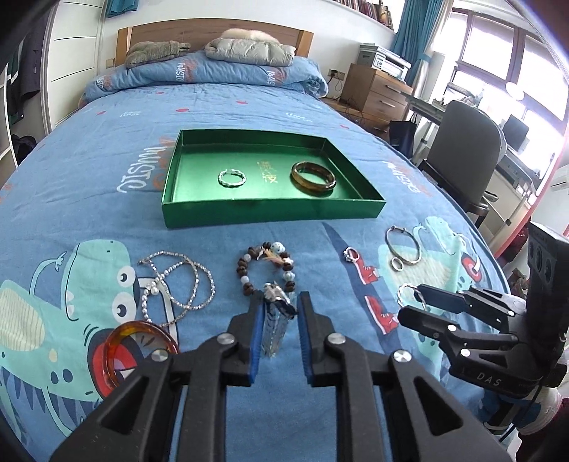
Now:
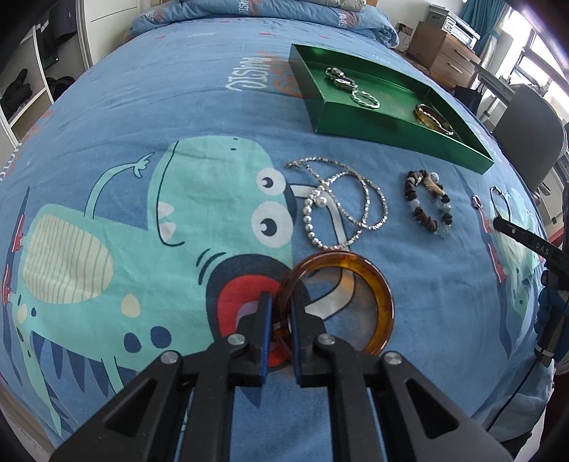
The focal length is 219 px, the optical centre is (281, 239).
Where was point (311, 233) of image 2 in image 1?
[146, 315]
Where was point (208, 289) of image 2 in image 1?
[89, 349]
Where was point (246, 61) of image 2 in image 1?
[145, 153]
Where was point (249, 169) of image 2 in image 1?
[114, 267]
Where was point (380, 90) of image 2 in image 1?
[261, 159]
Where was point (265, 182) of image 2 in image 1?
[122, 277]
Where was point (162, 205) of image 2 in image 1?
[68, 293]
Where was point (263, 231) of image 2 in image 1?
[118, 313]
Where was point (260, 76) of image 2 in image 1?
[146, 172]
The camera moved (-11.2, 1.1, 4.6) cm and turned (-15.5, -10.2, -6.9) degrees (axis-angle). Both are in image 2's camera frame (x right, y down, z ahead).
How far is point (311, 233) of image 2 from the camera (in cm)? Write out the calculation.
In image 1: (146, 315)
Lens distortion: too large to triangulate
Depth ~ 14.1 cm
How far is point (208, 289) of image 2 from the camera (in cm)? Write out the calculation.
In image 1: (89, 349)
Lens distortion: too large to triangulate
Depth ~ 11.9 cm
